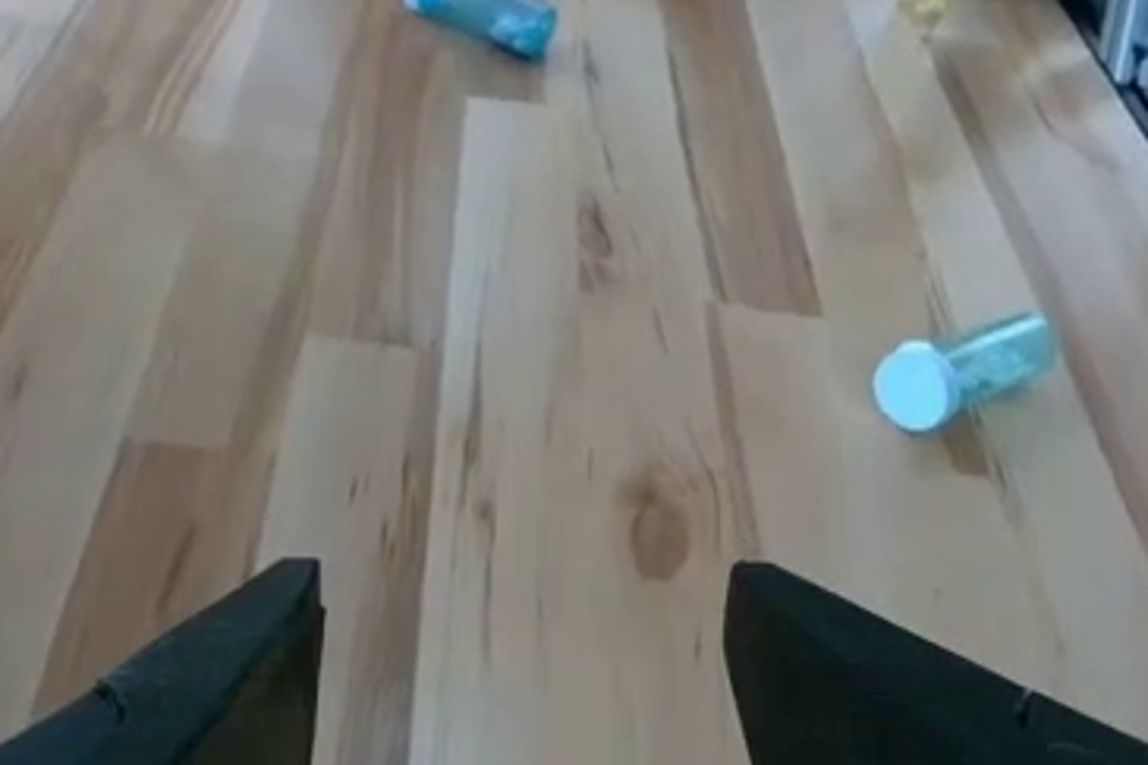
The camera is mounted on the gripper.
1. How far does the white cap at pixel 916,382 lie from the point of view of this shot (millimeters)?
~318 mm
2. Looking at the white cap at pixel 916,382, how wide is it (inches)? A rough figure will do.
~1 in
